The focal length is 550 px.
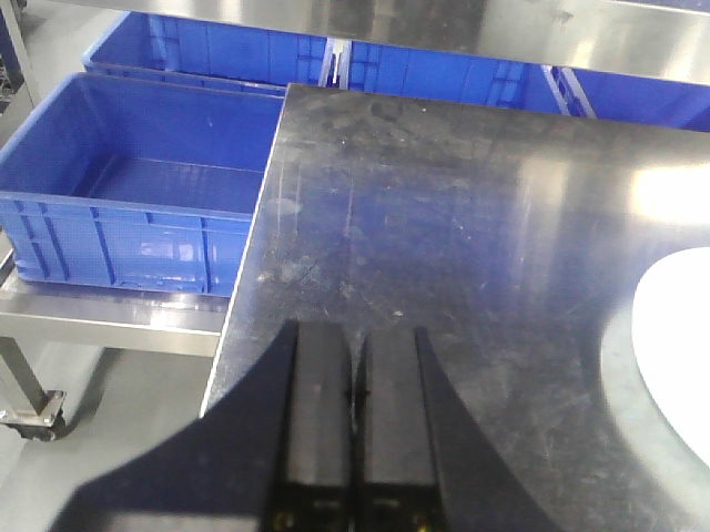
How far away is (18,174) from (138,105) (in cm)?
25.4

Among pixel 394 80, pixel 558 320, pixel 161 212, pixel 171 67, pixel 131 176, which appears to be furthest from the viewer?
pixel 171 67

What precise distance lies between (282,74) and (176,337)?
29.33 inches

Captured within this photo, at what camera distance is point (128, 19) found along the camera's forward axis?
3.723 ft

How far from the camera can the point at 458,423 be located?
86 mm

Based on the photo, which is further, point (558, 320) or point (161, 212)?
point (161, 212)

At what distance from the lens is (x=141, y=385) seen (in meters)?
1.18

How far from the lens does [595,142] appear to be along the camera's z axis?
47.8 cm

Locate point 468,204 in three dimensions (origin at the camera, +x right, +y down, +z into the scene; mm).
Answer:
(91, -26, 400)

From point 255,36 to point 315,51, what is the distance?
0.14 meters

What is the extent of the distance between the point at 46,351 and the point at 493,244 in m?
1.16

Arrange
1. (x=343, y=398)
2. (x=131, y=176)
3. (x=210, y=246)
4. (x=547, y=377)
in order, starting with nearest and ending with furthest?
(x=343, y=398)
(x=547, y=377)
(x=210, y=246)
(x=131, y=176)

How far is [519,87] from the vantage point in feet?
3.94

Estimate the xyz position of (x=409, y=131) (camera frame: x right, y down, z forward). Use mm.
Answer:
(56, -92, 463)

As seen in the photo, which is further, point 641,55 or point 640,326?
point 641,55

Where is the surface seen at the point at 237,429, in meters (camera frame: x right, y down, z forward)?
(-0.015, 0.027, 0.079)

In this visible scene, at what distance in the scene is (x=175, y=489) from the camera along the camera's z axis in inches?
2.47

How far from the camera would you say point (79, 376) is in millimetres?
1179

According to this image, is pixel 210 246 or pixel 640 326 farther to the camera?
pixel 210 246

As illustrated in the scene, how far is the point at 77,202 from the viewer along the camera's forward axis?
27.72 inches

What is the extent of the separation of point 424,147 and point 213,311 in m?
0.47

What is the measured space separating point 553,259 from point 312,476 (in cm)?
32.4

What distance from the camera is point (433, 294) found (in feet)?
1.10
